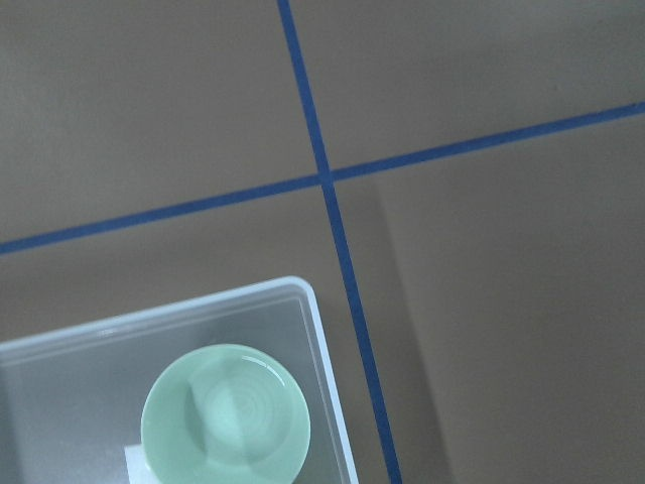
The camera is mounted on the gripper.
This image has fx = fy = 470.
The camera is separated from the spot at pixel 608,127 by 0.397 metres.
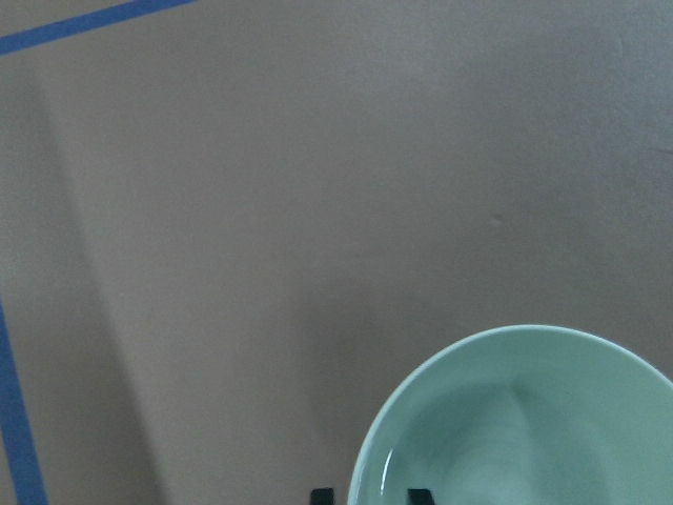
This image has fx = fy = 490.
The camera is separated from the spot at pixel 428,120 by 0.229 metres.
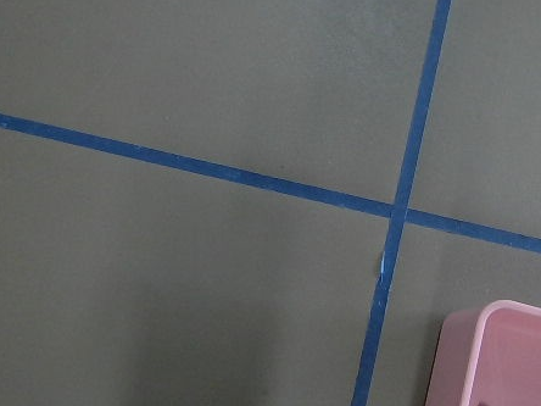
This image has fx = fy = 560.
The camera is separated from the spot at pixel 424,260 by 0.392 metres.
